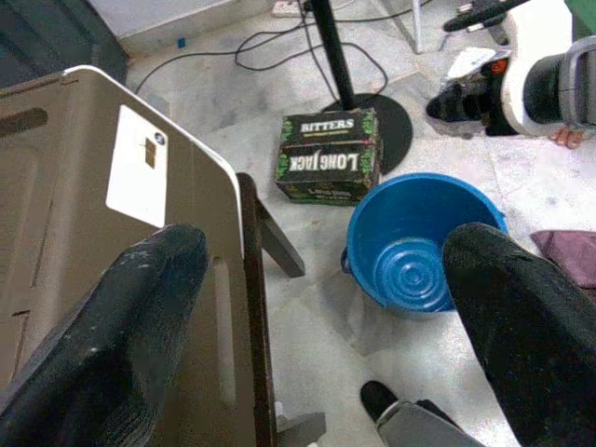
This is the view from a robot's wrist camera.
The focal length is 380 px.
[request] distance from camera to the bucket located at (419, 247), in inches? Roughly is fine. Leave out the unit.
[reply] 34
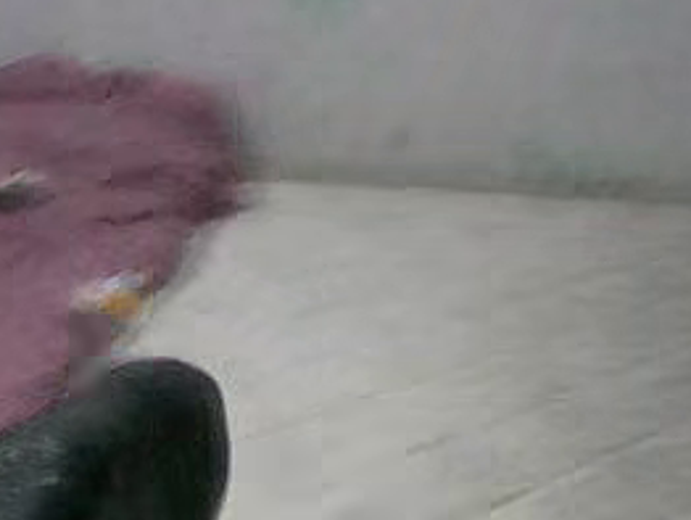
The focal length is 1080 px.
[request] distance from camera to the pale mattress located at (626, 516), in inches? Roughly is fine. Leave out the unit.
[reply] 30
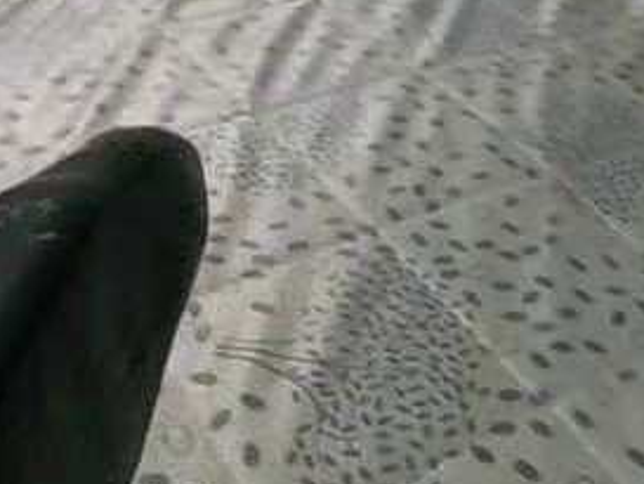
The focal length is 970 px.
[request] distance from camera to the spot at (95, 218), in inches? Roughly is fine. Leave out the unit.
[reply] 3
